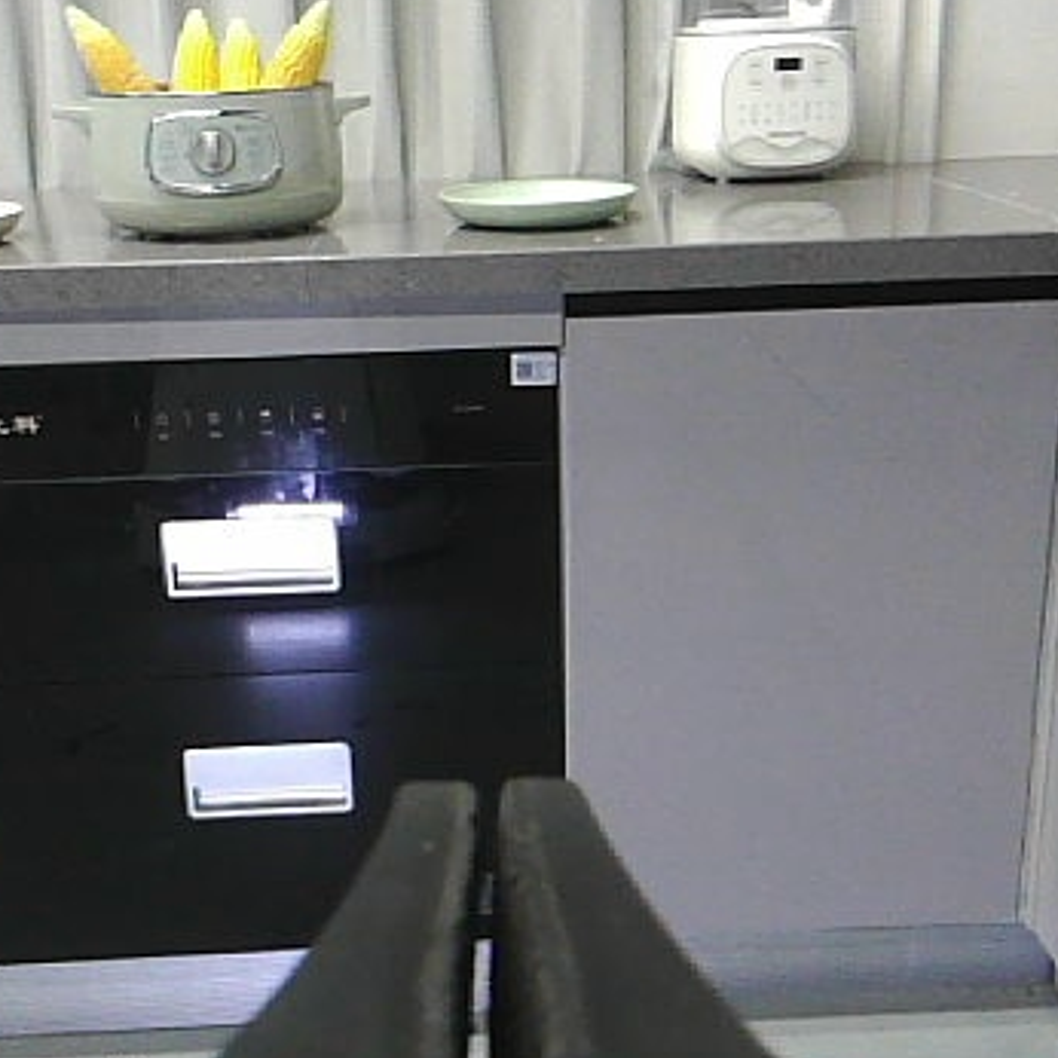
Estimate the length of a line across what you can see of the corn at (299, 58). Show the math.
Actual size ≈ 8.5 cm
Opposite edges: (284, 87), (329, 8)
Size in the image = √((329 - 284)² + (87 - 8)²) = 91 px
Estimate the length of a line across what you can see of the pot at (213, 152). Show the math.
Actual size ≈ 12.5 cm
Opposite edges: (210, 92), (217, 233)
Size in the image = √((217 - 210)² + (233 - 92)²) = 141 px
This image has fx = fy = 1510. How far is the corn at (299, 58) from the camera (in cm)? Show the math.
Depth = focal length × actual size / size in the image = 1510 × 8.5 / 91 = 141.0 cm
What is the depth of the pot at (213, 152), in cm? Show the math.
Depth = focal length × actual size / size in the image = 1510 × 12.5 / 141 = 133.9 cm
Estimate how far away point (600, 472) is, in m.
1.400
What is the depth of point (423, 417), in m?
1.381
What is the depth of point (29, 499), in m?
1.393
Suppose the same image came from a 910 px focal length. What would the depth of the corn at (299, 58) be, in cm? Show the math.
Depth = focal length × actual size / size in the image = 910 × 8.5 / 91 = 85.0 cm
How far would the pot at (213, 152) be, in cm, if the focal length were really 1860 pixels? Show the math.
Depth = focal length × actual size / size in the image = 1860 × 12.5 / 141 = 164.9 cm
